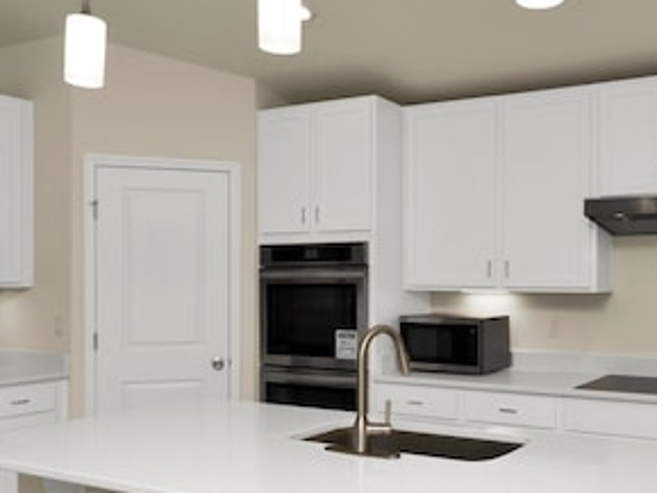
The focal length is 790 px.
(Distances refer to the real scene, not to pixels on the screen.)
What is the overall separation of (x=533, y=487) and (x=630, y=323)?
99.7 inches

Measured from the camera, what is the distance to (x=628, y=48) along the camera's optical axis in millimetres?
3636

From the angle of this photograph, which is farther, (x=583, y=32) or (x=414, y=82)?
(x=414, y=82)

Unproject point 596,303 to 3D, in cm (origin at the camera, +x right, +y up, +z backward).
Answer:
(142, -30, -401)

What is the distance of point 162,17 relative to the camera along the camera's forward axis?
4.29m

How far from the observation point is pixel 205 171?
471 cm

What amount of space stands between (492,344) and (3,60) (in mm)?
3369

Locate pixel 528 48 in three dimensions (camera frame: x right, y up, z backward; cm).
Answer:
(98, 95, -383)

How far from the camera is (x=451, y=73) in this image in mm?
4258

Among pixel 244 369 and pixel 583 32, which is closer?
pixel 583 32

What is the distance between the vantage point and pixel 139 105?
4702 millimetres

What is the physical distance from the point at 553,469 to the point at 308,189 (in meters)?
2.87

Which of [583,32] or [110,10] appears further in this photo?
[110,10]

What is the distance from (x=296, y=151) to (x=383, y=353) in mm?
1230

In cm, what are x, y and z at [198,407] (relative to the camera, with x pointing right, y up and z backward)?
(-45, -58, -284)

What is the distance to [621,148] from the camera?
3.65 metres

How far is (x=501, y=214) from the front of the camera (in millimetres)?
4012

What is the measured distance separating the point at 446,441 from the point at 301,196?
8.08 feet

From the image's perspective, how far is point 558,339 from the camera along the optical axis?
163 inches

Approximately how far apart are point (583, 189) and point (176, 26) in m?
2.25

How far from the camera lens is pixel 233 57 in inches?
180
